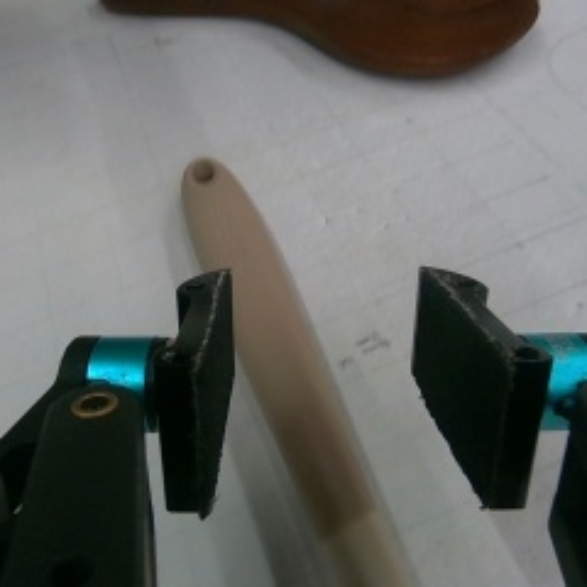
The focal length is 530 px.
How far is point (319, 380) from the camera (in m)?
0.133
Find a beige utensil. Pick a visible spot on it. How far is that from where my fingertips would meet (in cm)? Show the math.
Where the fingertips would meet: pixel (313, 332), depth ≈ 11.2 cm
Beige utensil: pixel (277, 346), depth ≈ 13.7 cm
Ahead = object depth - fingertip depth = 13.7 - 11.2 = 2.5 cm
Right of the fingertips ≈ -0.7 cm
Down from the fingertips ≈ 0.5 cm
Distance = sqrt(ahead^2 + right^2 + down^2) = sqrt(2.5^2 + (-0.7)^2 + 0.5^2) = 2.6 cm
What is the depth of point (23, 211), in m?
0.204
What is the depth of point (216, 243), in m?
0.161
